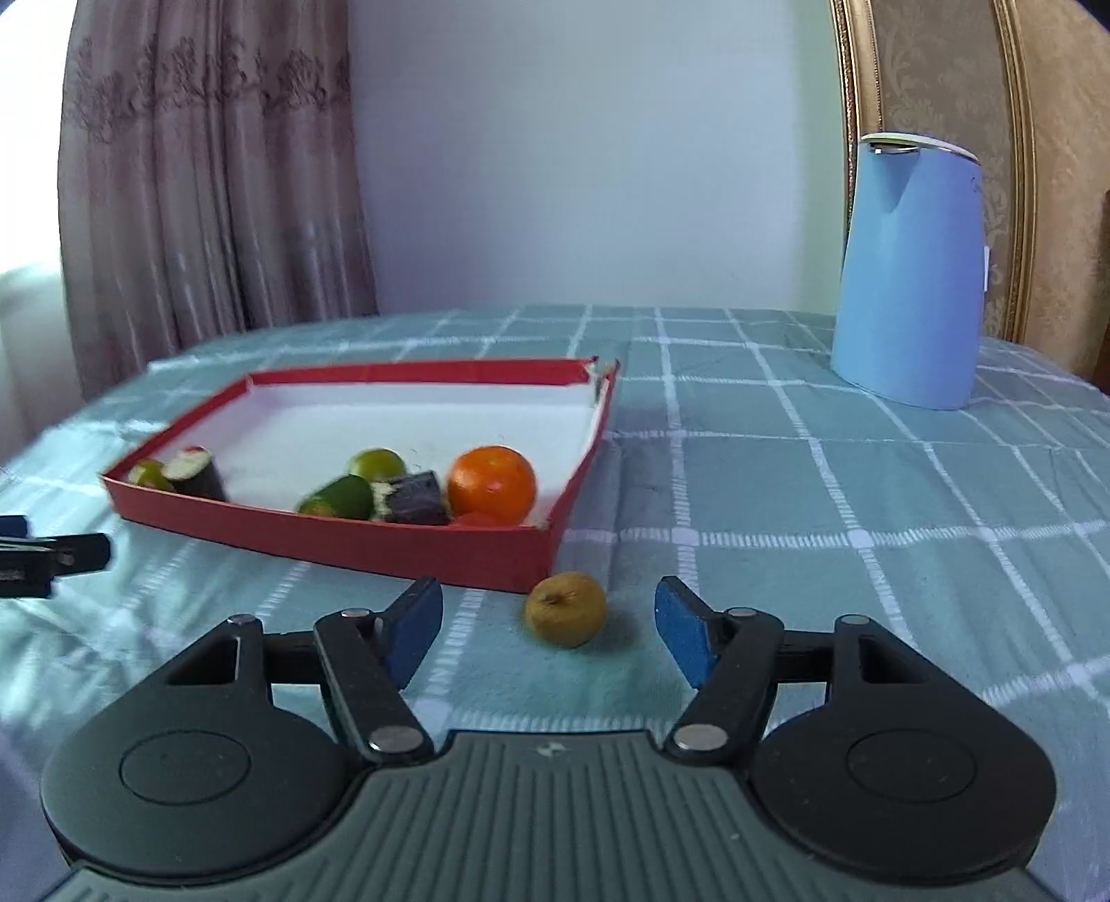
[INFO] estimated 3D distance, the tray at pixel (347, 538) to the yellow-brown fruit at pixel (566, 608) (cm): 10
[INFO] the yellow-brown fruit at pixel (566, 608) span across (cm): 3
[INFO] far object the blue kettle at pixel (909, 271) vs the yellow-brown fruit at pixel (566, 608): blue kettle
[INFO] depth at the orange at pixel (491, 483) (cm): 23
